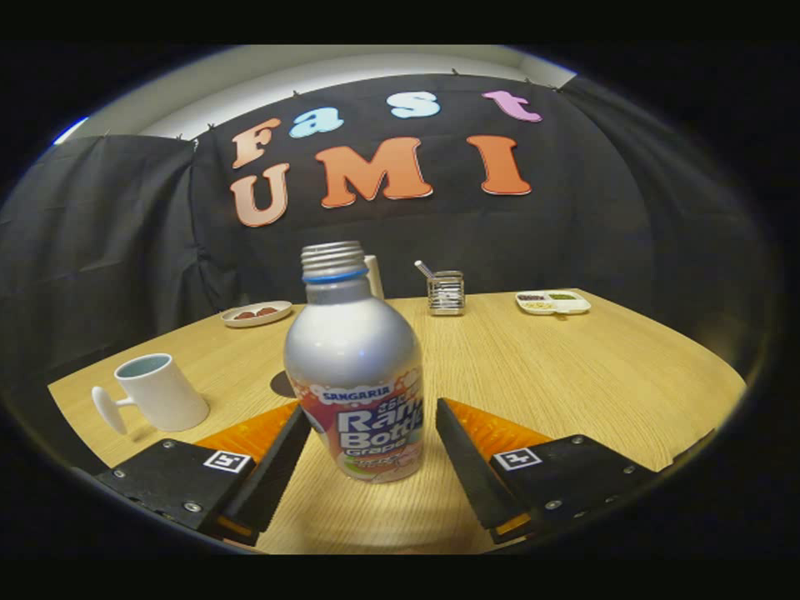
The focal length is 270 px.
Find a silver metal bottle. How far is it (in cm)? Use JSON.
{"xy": [354, 371], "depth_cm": 10.7}
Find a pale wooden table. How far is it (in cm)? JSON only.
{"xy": [557, 376], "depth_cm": 24.8}
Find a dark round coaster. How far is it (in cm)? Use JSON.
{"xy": [282, 384], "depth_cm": 34.0}
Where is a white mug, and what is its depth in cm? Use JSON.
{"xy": [157, 394], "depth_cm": 20.7}
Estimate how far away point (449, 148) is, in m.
0.70
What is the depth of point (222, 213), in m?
0.97
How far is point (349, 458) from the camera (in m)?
0.13
